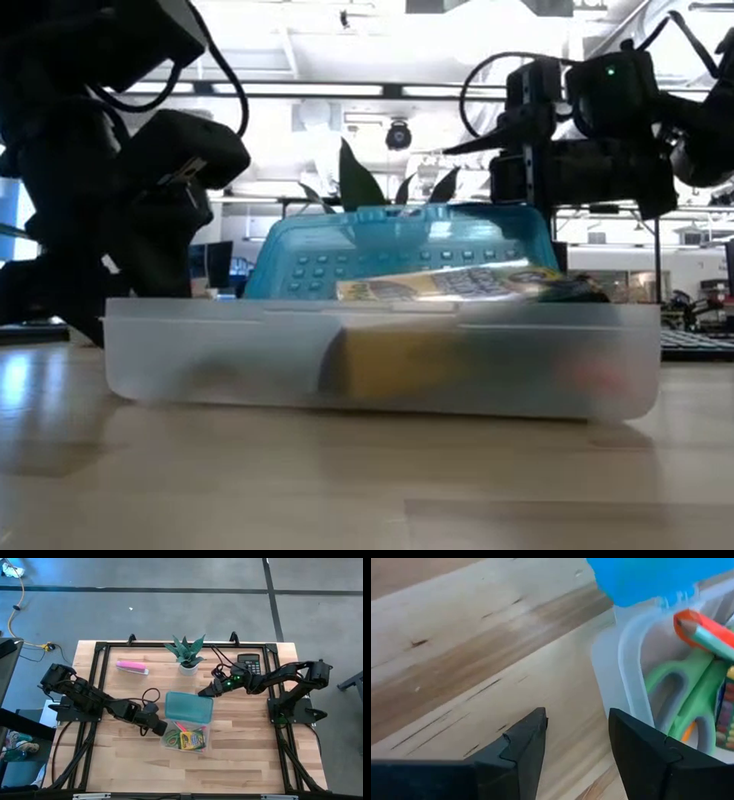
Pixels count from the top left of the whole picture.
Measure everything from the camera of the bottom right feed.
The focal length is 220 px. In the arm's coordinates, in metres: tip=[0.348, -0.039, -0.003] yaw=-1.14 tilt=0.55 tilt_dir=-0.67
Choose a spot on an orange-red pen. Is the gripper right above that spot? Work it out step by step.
Orange-red pen: pixel (708, 628)
Going straight down, the gripper lands at: (571, 714)
Offset right in the picture ≈ 0.073 m
Offset up in the picture ≈ 0.047 m
Picture right, in the arm's axes = (cos(yaw), sin(yaw)) = (cos(-1.14), sin(-1.14)) = (0.418, -0.909)
Picture up, in the arm's axes = (-sin(yaw), cos(yaw)) = (0.909, 0.418)
Move = offset right · picture right + offset up · picture up = 0.073 · (0.418, -0.909) + 0.047 · (0.909, 0.418) = (0.073, -0.047) m
Goal = tip + move = (0.348, -0.039) + (0.073, -0.047) = (0.421, -0.086) m
Length of the move = √(0.073² + (-0.047)²) = 0.087 m
Lined up (within 0.02 m)? 0.087 ≥ 0.02, so no
